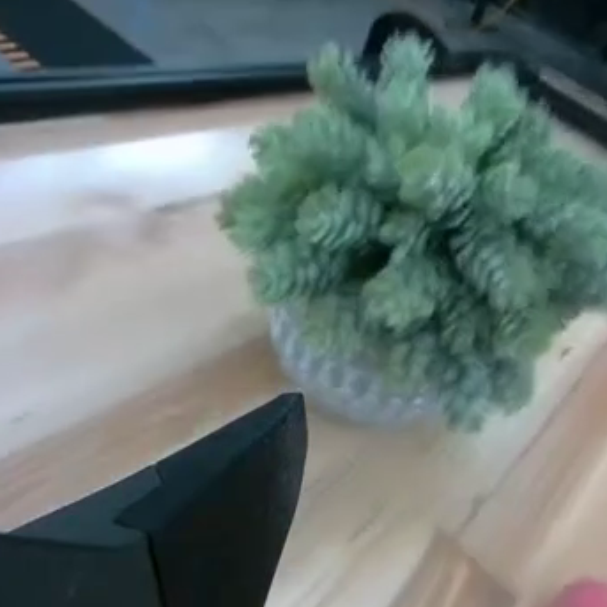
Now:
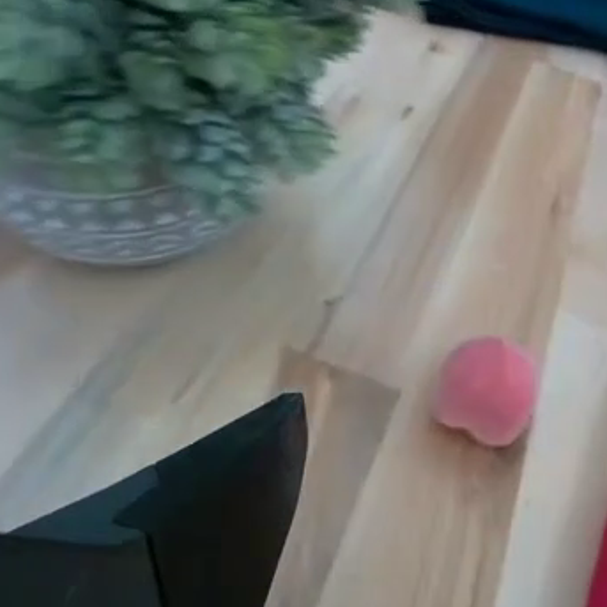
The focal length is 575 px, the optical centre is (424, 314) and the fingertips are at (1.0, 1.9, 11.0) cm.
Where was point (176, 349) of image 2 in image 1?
[357, 496]
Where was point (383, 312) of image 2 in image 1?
[517, 522]
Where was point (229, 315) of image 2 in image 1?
[400, 482]
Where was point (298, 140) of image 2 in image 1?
[521, 388]
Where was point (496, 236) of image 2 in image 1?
out of view
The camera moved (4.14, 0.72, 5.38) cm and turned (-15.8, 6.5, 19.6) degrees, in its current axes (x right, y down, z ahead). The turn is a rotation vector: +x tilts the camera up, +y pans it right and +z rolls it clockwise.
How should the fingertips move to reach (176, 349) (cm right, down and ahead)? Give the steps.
Match in image 1: (357, 496)
Lens distortion: small
Corrected for the turn = (357, 496) rotated by (15.8, -6.5, -19.6) degrees = (333, 358)
Shift in x = 333 - 176 = 157 px
Pixels from centre = 333 - 424 = -91 px
Depth = (focal length · move right - pixels from centre · move ahead) / shift = (575 · 4.14 - (-91) · 5.38) / 157 = (2380.5 - (-489.58)) / 157 = 2870.08 / 157 = 18.3 cm
Right of the camera = (x - centre x) · depth / focal length = (176 - 424) · 18.3 / 575 = -7.9 cm
Down from the camera = (y - centre y) · depth / focal length = (349 - 314) · 18.3 / 575 = 1.1 cm
From the fingertips = (right, down, depth) - fingertips = (-7.9, 1.1, 18.3) - (1.0, 1.9, 11.0) = (-8.9, -0.8, 7.3) cm
Would closing now pinch that exact spot? no
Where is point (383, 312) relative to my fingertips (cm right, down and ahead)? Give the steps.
Match in image 1: (517, 522)
Lens distortion: small
Corrected for the turn = (517, 522) rotated by (15.8, -6.5, -19.6) degrees = (483, 327)
Shift in x = 483 - 383 = 100 px
Pixels from centre = 483 - 424 = 59 px
Depth = (focal length · move right - pixels from centre · move ahead) / shift = (575 · 4.14 - 59 · 5.38) / 100 = (2380.5 - 317.42) / 100 = 2063.08 / 100 = 20.6 cm
Right of the camera = (x - centre x) · depth / focal length = (383 - 424) · 20.6 / 575 = -1.5 cm
Down from the camera = (y - centre y) · depth / focal length = (312 - 314) · 20.6 / 575 = -0.1 cm
From the fingertips = (right, down, depth) - fingertips = (-1.5, -0.1, 20.6) - (1.0, 1.9, 11.0) = (-2.5, -2.0, 9.6) cm
Would closing now pinch that exact spot? no
